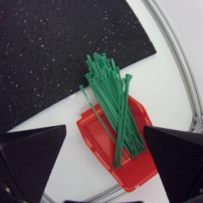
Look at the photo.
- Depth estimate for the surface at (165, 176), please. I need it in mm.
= 75
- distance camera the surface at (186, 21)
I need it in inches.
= 12.1
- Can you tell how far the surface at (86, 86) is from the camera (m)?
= 0.352
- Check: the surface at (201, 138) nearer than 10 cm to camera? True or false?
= True.
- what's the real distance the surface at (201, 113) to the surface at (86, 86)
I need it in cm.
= 48.0
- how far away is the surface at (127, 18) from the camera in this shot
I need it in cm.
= 35.8
